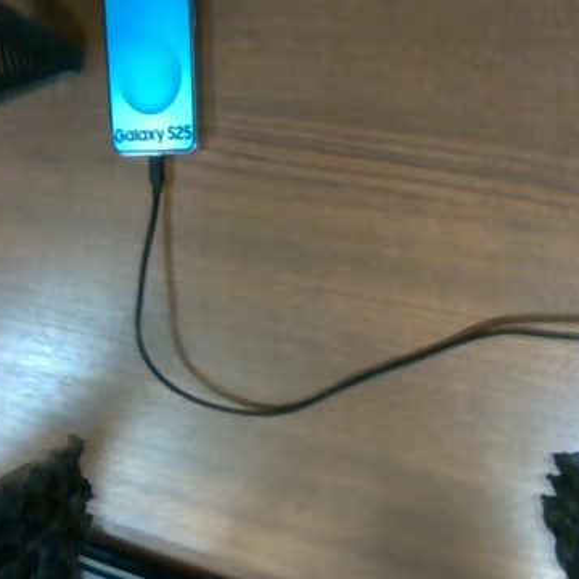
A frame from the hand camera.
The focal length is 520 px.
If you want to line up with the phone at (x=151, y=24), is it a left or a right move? left
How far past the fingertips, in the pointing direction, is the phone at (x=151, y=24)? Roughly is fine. 12 inches
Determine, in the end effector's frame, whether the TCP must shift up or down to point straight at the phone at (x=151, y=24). up
